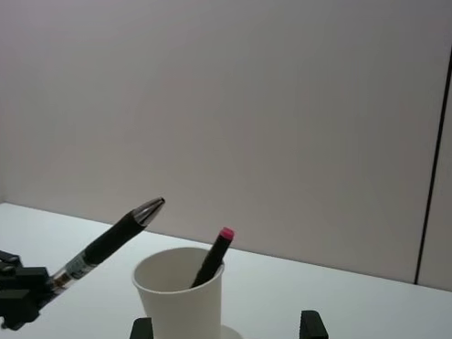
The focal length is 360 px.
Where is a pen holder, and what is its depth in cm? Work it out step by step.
Position in the image: (184, 312)
Edge pixels: (146, 312), (220, 312)
Apparent size = 220 - 146 = 74 px
Actual size ≈ 7.0 cm
Depth = focal length * actual size / apparent size = 360 * 7.0 / 74 = 34.1 cm
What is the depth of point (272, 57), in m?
0.456
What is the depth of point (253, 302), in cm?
47.4
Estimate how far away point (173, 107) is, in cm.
55.7
